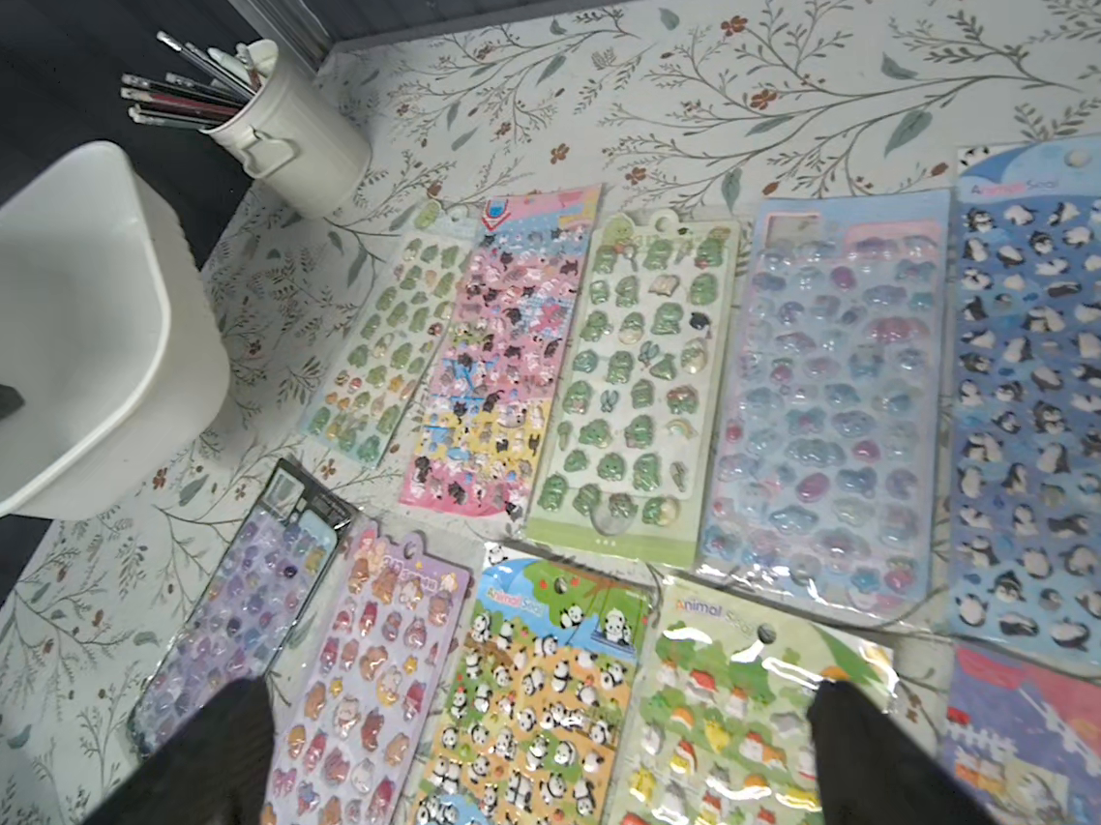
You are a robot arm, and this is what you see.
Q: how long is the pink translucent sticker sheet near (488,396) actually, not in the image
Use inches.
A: about 8.6 in
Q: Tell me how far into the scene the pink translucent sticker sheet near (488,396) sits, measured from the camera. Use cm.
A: about 41.3 cm
